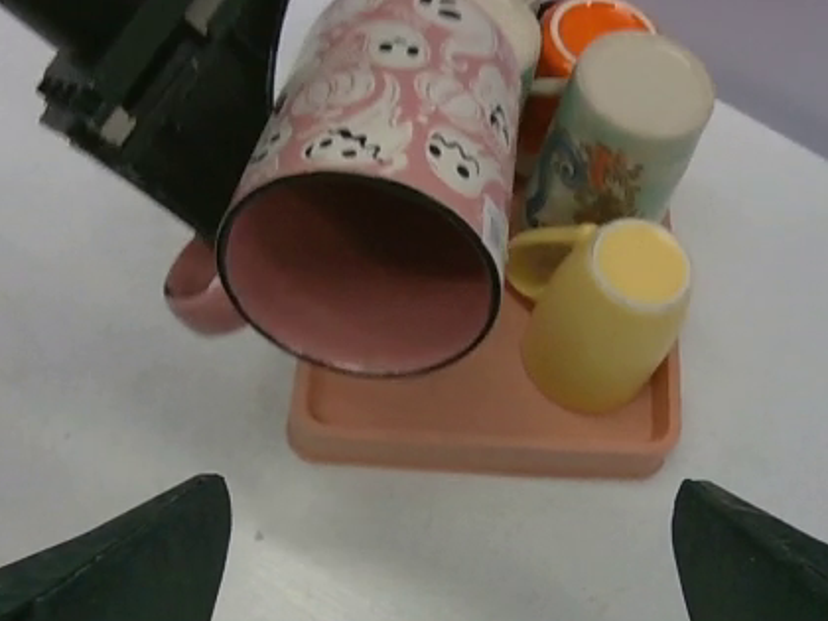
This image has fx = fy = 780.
If x runs from the photo's left edge rightward, is the seahorse mug located at (x=361, y=241)'s x minus the orange mug located at (x=580, y=18)'s x negative? Answer: Yes
Suppose both were swapped for identical balls at the same spots. Which ball would appear larger, the seahorse mug located at (x=361, y=241) or the orange mug located at (x=580, y=18)? Answer: The seahorse mug
To move the orange mug located at (x=580, y=18) toward the middle of the image, do I slide it right or left? Answer: Left
Working rightmost-first in the camera view, which should be grasped before the other, the yellow mug located at (x=608, y=288) or the seahorse mug located at (x=361, y=241)? Answer: The yellow mug
Which border of the image, right or left, is nearer to the yellow mug located at (x=608, y=288)? Answer: Right
